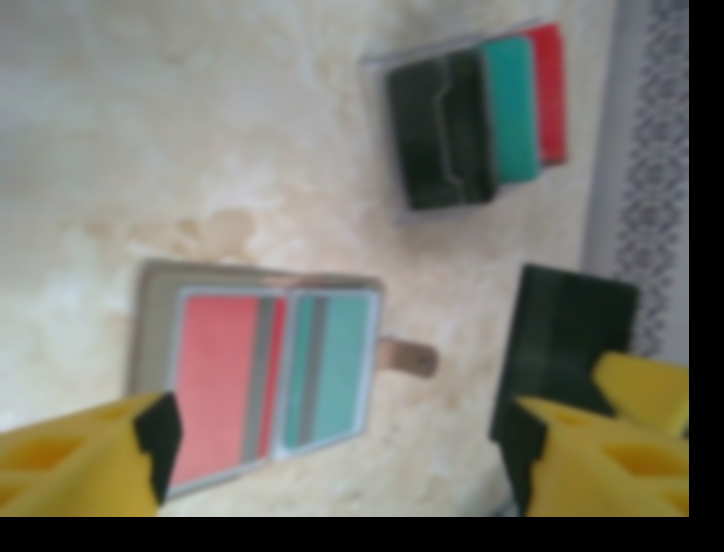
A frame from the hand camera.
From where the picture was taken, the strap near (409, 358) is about 0.291 m away.
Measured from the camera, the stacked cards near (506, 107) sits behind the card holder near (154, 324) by 0.091 m.
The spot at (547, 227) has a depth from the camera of 0.506 m.
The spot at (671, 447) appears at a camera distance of 0.068 m.
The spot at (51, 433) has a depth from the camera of 0.071 m.
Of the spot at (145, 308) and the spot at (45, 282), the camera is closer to the spot at (45, 282).
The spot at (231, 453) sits 0.206 m from the camera.
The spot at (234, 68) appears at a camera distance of 0.193 m.
